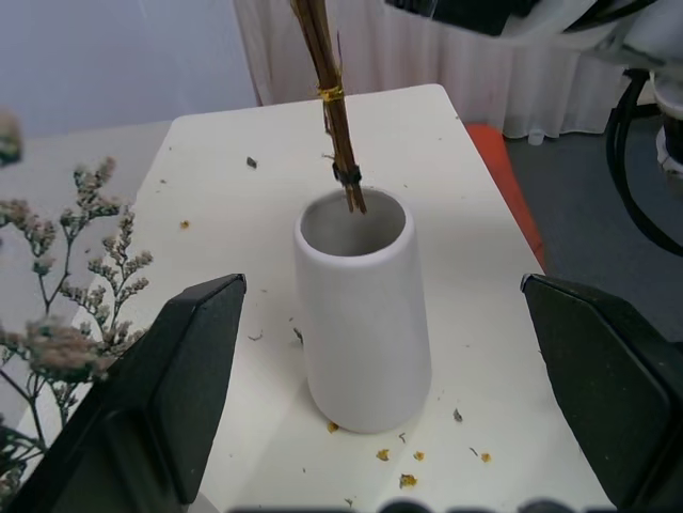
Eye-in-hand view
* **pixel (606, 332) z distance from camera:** 0.072 metres
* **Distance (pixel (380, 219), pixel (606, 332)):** 0.153 metres
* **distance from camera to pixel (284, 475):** 0.251 metres
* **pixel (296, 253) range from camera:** 0.201 metres
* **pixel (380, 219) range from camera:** 0.219 metres
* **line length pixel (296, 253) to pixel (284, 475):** 0.142 metres
